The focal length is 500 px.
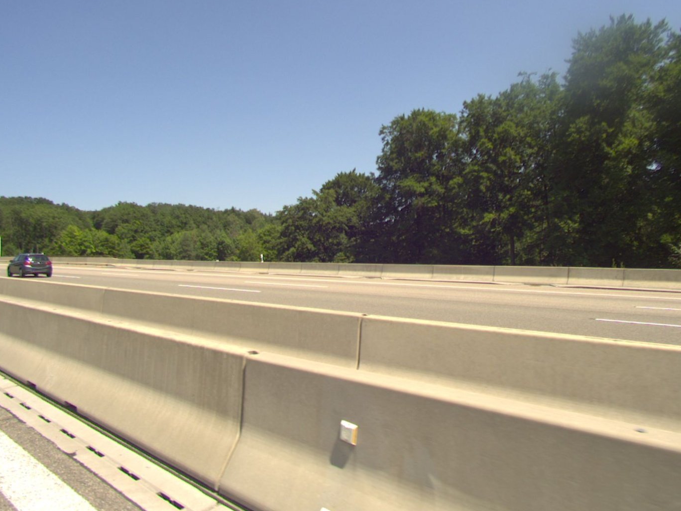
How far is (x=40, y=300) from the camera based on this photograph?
1094 centimetres

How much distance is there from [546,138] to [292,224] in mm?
35322

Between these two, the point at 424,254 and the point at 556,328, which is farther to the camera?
the point at 424,254

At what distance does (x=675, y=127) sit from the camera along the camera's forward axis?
1670 inches

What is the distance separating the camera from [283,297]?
618 inches

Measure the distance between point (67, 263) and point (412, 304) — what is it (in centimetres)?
2388

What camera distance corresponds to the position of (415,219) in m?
61.8

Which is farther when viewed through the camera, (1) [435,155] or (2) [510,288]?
(1) [435,155]

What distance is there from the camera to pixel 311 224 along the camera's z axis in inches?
2887

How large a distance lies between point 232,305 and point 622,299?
11939mm

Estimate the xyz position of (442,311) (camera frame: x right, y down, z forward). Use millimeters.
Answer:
(2458, 1304, 11974)

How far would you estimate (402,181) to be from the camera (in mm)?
59563

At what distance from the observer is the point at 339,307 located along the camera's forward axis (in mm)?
12803

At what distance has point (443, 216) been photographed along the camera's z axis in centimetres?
5984

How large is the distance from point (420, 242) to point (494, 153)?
14508 mm

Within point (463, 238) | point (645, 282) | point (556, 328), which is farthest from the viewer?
point (463, 238)

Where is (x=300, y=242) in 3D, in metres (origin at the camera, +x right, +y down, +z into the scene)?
(-5.35, -1.75, 67.67)

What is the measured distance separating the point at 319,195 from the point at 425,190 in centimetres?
1578

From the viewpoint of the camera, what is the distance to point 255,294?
55.3 ft

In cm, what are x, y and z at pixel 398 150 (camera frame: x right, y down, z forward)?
(763, -1337, 6429)

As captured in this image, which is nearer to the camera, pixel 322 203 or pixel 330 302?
pixel 330 302

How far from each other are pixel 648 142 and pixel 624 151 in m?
4.60

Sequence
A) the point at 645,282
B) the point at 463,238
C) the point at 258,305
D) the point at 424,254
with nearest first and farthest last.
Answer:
the point at 258,305 → the point at 645,282 → the point at 424,254 → the point at 463,238
